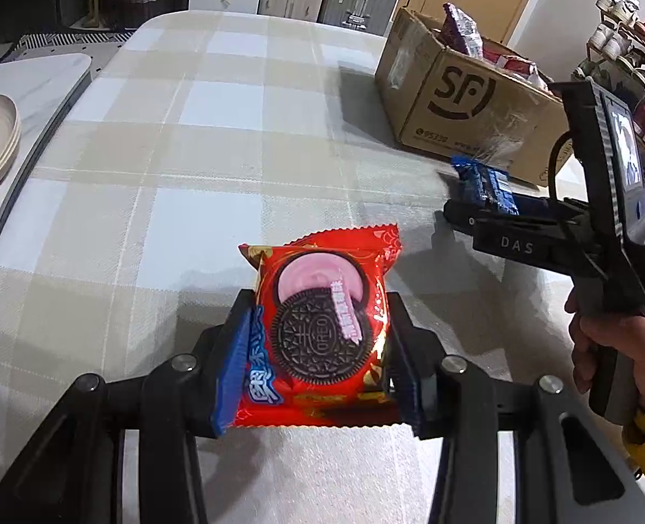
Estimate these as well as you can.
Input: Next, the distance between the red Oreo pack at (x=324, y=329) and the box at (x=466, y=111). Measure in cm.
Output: About 23.7 cm apart.
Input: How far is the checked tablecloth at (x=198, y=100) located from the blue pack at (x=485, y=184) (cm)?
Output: Looks like 25.8 cm.
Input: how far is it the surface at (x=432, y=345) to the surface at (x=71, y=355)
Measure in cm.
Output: Close to 16.5 cm.
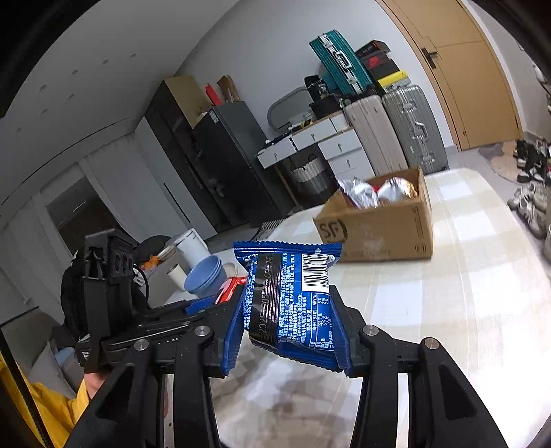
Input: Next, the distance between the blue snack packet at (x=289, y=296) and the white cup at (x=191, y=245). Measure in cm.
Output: About 119.0 cm apart.
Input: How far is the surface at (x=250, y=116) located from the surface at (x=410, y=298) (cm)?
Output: Looks like 276.3 cm.
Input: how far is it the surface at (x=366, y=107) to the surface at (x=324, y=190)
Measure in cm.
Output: Close to 99.1 cm.
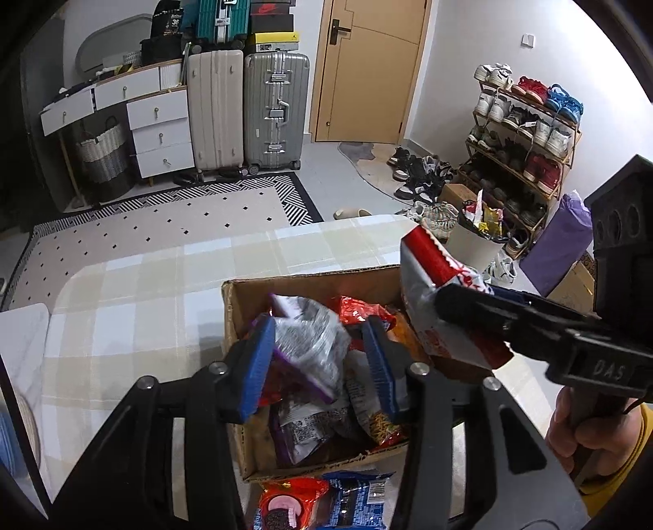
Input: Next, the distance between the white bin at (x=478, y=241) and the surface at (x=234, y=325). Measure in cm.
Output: About 97.2 cm apart.
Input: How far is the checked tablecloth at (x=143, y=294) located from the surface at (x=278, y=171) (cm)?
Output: Looks like 150.2 cm.
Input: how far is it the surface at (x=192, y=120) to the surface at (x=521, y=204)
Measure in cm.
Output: Close to 212.3 cm.
